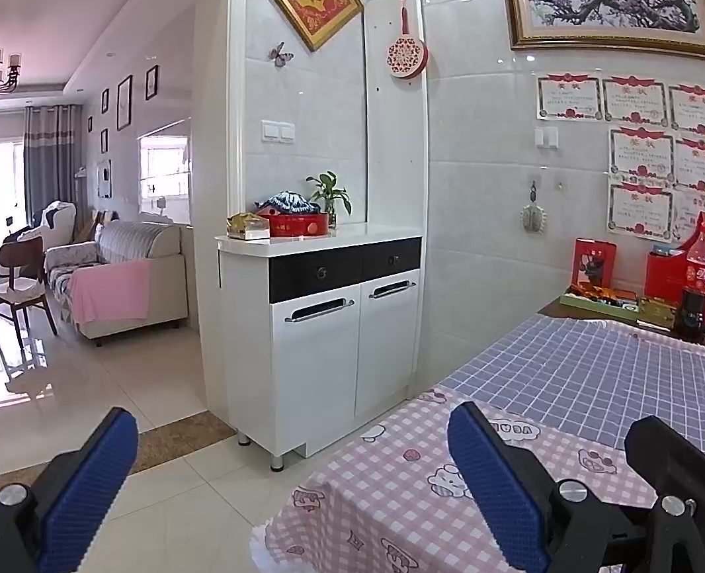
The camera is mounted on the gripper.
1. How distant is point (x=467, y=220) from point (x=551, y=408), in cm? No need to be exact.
roughly 126cm
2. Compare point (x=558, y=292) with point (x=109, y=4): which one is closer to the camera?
point (x=558, y=292)
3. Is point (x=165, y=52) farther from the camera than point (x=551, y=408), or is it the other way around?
point (x=165, y=52)
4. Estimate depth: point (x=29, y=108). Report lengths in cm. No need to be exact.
roughly 399cm
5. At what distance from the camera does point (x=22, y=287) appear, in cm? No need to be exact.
roughly 237cm
